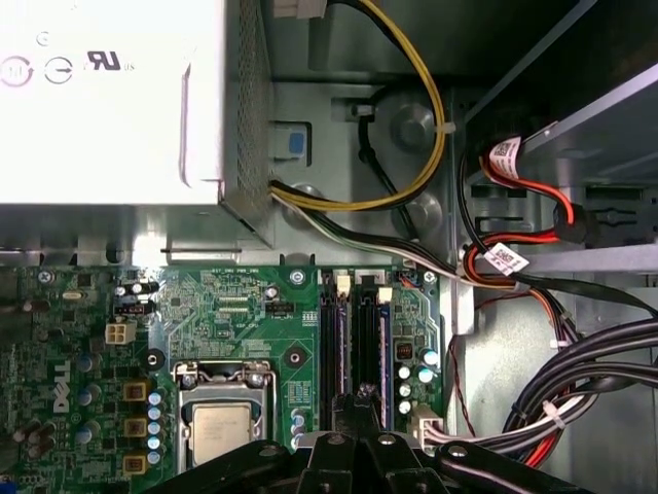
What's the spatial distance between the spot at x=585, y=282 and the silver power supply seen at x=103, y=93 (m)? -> 0.180 meters or so.
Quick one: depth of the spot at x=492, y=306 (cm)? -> Somewhere near 24.6 centimeters.
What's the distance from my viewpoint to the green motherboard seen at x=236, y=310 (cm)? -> 22.0 centimeters from the camera.
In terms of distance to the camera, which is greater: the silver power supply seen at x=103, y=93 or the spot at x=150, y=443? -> That's the spot at x=150, y=443.
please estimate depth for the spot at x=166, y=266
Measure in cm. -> Somewhere near 21.8 centimeters.
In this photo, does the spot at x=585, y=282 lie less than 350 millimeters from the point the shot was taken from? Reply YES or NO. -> YES
